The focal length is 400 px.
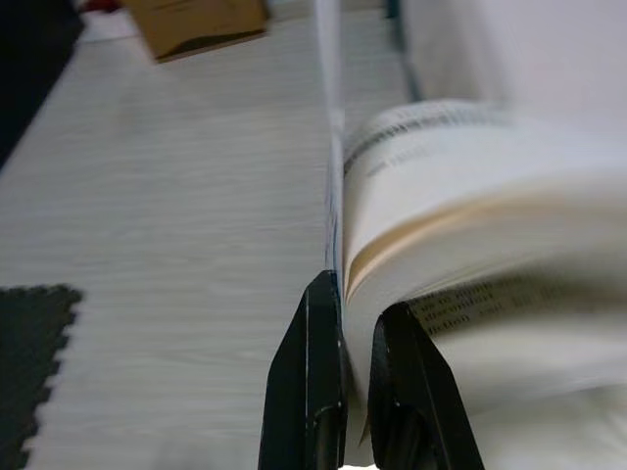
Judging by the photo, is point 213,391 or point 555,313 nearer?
point 555,313

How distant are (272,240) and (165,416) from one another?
1.349ft

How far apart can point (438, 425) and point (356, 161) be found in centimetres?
6.8

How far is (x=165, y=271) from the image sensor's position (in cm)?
91.0

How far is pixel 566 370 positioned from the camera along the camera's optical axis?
10.9cm

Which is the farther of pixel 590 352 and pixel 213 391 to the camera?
pixel 213 391

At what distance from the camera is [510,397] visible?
112 mm

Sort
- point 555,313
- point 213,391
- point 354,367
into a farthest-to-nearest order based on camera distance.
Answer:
1. point 213,391
2. point 555,313
3. point 354,367

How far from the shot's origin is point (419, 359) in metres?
0.070

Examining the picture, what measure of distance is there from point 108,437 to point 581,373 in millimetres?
876

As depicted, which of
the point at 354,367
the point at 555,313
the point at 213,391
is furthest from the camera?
the point at 213,391

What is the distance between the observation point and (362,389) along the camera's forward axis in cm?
7.5

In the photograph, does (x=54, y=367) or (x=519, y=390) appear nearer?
(x=519, y=390)

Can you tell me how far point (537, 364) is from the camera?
4.27 inches

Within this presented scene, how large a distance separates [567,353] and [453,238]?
6.4 cm

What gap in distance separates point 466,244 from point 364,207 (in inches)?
0.85

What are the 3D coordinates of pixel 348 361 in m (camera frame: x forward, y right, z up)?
(0.073, 0.006, -0.024)

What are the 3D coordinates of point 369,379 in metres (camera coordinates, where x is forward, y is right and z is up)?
(0.075, 0.011, -0.028)

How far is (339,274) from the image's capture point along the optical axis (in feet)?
0.251

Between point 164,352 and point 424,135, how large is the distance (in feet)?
2.742

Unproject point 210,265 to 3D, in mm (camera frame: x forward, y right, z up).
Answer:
(900, -231, -76)

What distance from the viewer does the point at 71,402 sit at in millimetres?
796

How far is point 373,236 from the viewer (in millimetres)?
76
